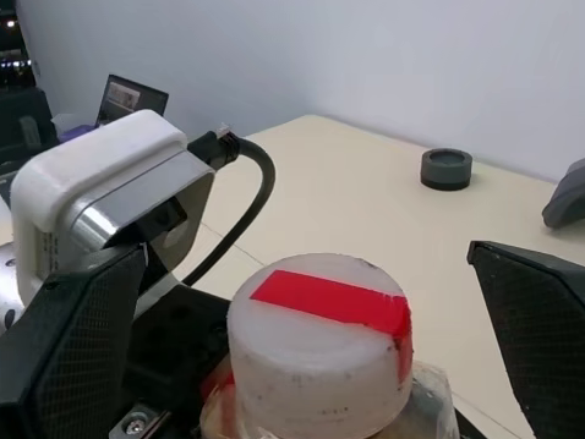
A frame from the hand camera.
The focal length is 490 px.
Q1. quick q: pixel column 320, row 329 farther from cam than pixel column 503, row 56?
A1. nope

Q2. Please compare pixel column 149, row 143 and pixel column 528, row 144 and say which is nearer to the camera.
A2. pixel column 149, row 143

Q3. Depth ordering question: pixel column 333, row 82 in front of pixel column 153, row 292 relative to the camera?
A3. nope

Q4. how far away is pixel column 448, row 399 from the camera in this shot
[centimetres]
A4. 11.4 centimetres

